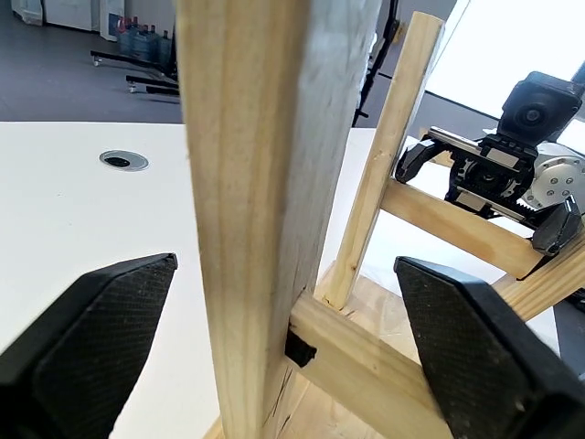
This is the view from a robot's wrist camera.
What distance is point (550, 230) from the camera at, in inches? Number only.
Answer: 7.3
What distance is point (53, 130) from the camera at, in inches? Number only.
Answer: 14.5
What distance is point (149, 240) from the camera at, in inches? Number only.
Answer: 10.7
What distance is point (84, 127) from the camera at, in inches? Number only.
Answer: 15.8
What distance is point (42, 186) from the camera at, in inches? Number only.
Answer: 11.1
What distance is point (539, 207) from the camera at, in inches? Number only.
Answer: 8.6
